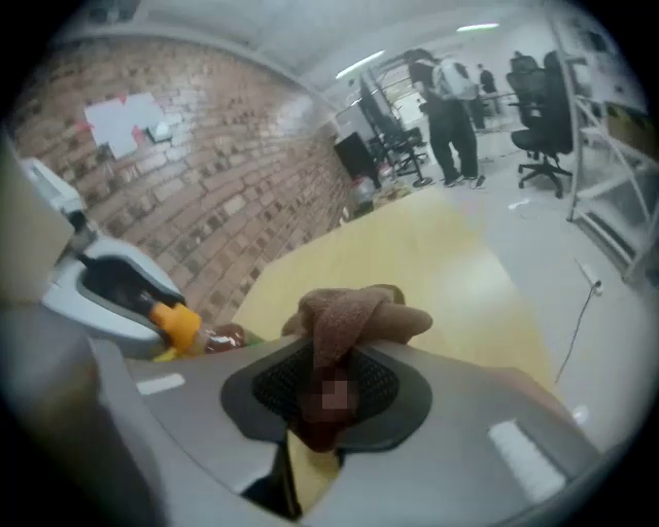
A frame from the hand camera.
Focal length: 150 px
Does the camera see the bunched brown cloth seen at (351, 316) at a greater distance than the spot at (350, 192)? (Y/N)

N.

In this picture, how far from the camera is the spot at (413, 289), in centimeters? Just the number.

16.8

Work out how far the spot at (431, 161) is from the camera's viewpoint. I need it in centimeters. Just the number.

223.3

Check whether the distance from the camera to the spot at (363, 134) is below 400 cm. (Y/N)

Y.

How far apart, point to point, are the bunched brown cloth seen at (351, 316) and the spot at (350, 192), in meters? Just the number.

2.068

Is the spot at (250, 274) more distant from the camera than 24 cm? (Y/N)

Y.

